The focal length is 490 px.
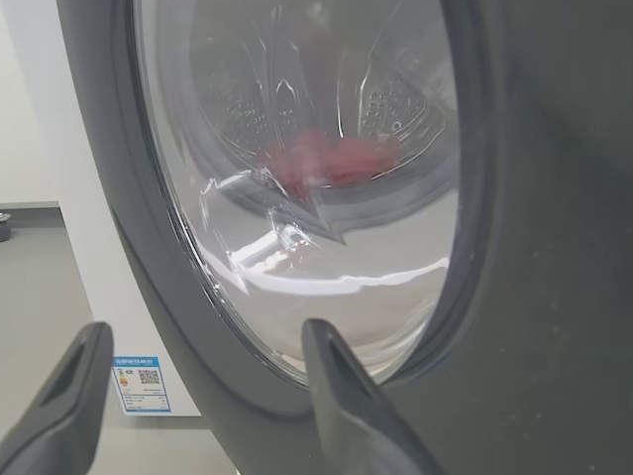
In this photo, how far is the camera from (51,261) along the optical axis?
3.272 feet

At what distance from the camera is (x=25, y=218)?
1156 millimetres

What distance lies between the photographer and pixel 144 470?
1.856 feet

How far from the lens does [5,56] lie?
0.921 metres
